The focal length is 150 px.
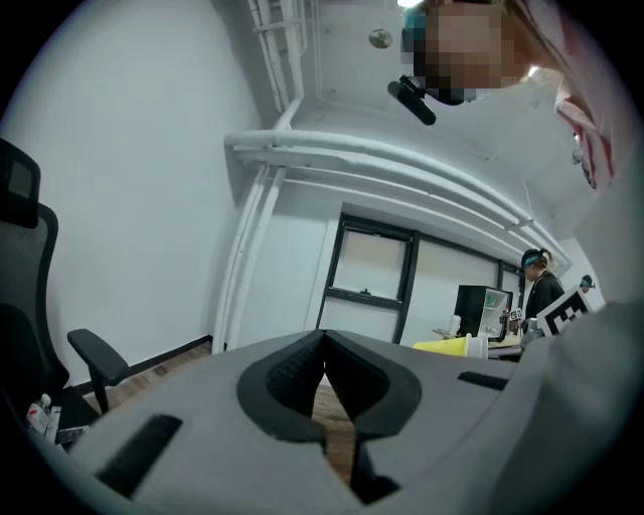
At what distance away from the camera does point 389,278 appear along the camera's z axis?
164.4cm

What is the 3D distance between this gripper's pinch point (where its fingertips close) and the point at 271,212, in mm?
1325

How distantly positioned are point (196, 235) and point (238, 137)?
921mm

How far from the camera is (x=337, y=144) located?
95.8cm

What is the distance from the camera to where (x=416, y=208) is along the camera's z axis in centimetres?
140.0

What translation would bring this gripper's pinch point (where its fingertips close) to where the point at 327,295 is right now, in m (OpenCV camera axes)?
(0.055, 0.374, 1.487)

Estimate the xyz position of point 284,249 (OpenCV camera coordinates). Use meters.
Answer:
(-0.354, -0.054, 1.408)

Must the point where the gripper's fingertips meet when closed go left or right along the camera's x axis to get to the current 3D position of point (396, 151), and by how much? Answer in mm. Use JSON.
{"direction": "right", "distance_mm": 539}

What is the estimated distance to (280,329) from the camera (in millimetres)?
1307

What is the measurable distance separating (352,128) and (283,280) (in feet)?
5.99

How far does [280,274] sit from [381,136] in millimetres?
1866

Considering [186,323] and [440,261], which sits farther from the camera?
[440,261]

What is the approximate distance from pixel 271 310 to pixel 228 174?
138.2 cm

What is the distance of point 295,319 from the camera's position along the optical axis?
1.31 metres

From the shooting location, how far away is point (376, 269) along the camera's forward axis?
5.462 ft

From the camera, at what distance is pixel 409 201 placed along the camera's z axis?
4.631ft

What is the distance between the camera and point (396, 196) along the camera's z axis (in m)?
1.43

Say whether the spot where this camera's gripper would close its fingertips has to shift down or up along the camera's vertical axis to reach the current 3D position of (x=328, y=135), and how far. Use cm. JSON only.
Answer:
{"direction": "up", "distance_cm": 94.1}

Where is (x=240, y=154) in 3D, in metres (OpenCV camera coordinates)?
(-0.788, -0.992, 1.217)

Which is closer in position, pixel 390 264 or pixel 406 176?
pixel 406 176

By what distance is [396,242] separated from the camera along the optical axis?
5.541 ft

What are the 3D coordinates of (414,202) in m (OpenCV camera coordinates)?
(0.972, -0.558, 1.405)

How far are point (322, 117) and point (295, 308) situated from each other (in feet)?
7.09

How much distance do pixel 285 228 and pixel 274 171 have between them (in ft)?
1.91
